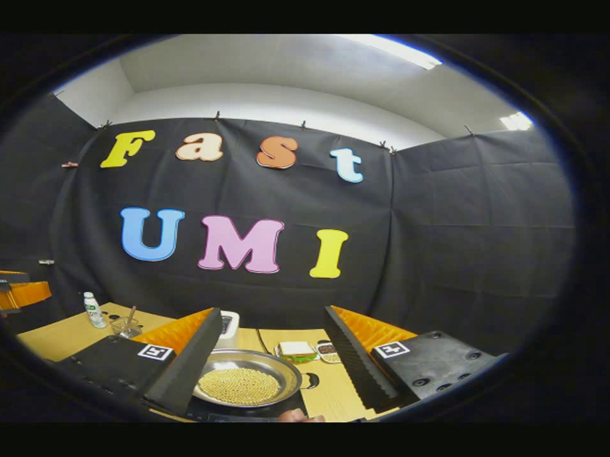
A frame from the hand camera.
Distance between the handle at (313,381) and the sandwich at (297,350) please
I need it in meters. Use a full sentence.
Answer:
Measured in 3D, the distance from the handle at (313,381) to the sandwich at (297,350) is 0.147 m.
Please tell me the depth of pixel (185,197) as seen from the camera. I need it in meters. Use a full sentence.
Answer:
The distance between the lens and pixel (185,197) is 0.683 m.
Tell me how far into the scene pixel (207,298) sits, measured from the camera. I need it in meters. Use a full sentence.
Answer:
Measured from the camera, pixel (207,298) is 0.687 m away.
